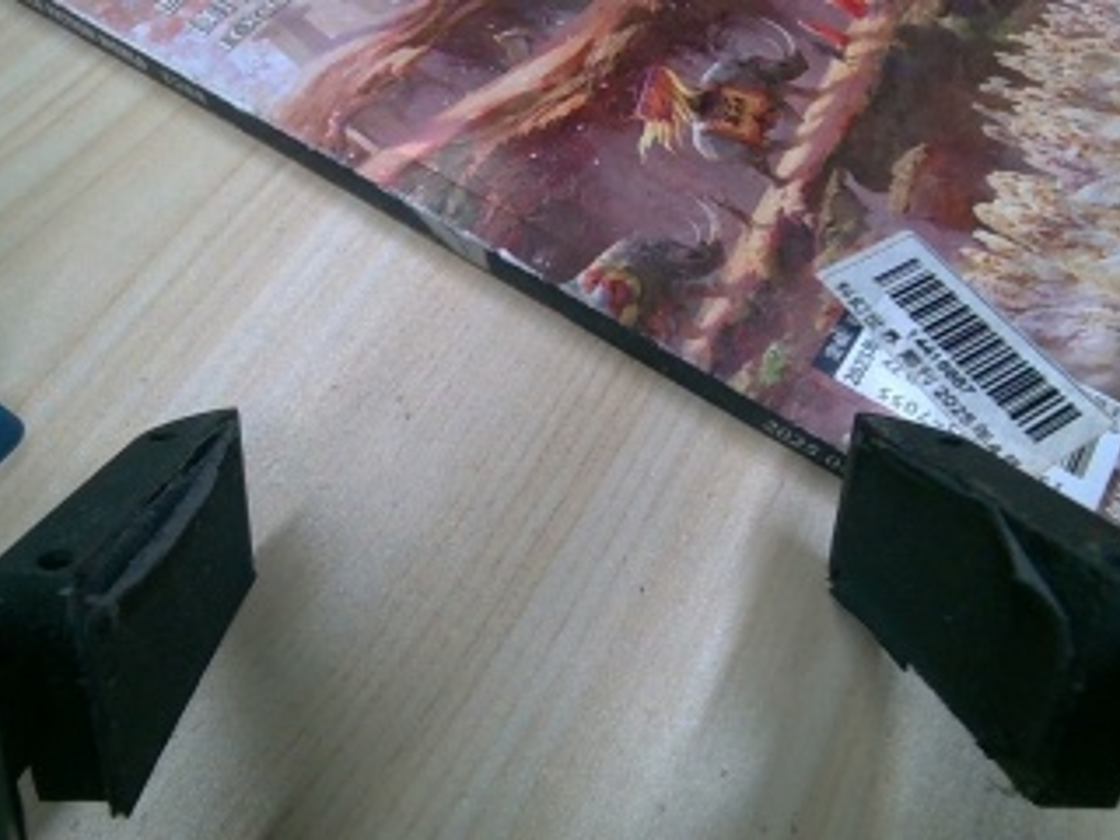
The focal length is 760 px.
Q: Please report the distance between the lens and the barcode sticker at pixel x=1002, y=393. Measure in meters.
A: It's roughly 0.125m from the lens.
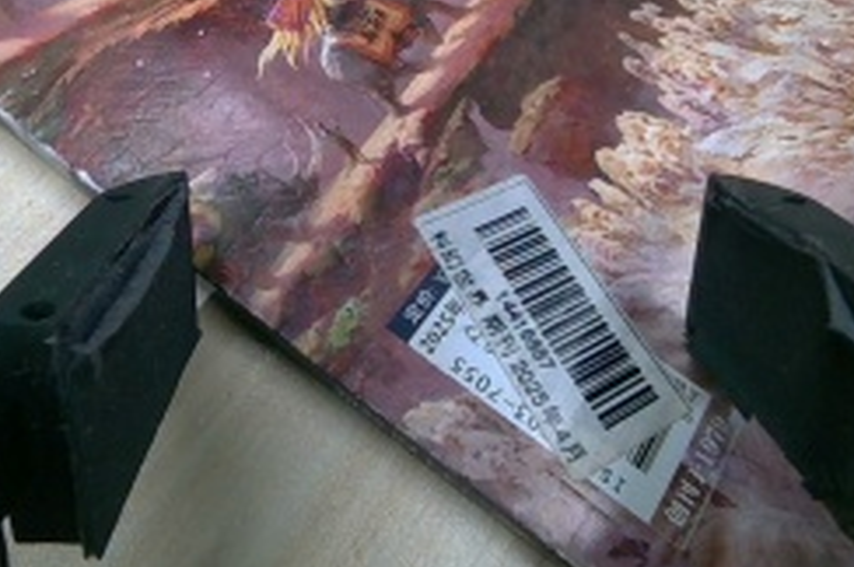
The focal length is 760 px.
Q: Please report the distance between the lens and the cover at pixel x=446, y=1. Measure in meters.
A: It's roughly 0.151m from the lens.
